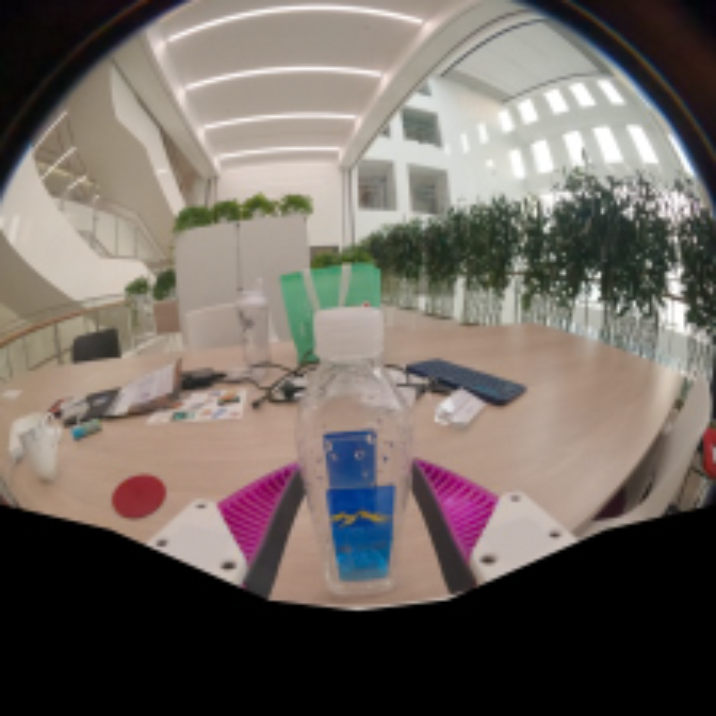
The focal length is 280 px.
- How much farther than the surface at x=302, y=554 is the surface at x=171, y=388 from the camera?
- The surface at x=171, y=388 is farther by 322 millimeters.
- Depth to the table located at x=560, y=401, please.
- I'd say 460 millimeters.
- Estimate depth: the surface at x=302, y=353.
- I'd estimate 780 millimeters.
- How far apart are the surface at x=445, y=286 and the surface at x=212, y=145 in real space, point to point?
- 7109 millimeters or so.
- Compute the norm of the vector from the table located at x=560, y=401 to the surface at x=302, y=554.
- ~542 millimeters
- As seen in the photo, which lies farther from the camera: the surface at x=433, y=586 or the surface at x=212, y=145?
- The surface at x=212, y=145 is farther.
